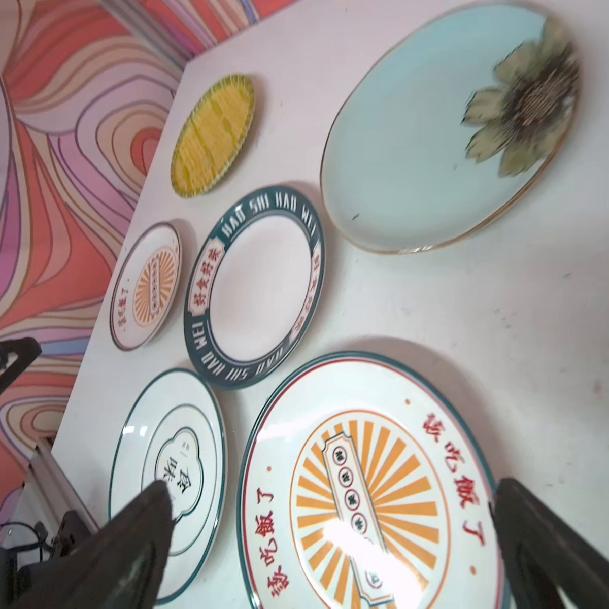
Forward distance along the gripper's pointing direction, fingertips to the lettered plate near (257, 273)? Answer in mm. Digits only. 284
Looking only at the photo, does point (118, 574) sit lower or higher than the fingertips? lower
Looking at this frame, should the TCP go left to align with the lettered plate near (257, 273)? yes
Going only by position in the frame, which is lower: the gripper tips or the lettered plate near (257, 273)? the gripper tips
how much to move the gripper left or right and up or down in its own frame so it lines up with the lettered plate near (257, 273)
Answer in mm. 87 left / 50 down
